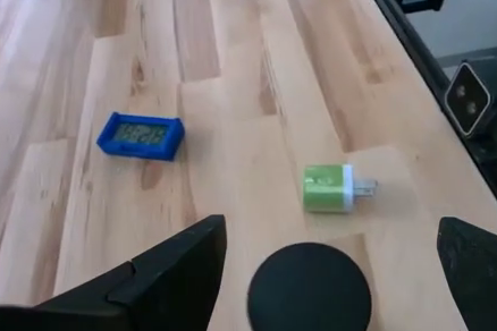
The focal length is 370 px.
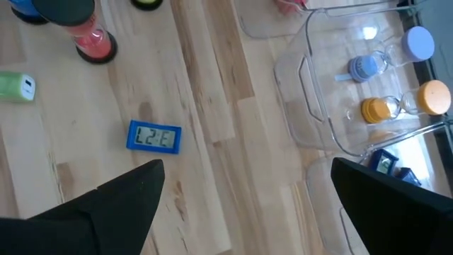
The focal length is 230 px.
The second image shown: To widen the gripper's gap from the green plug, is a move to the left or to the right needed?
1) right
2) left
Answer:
1)
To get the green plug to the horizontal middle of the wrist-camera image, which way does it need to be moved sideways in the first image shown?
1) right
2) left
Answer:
2)
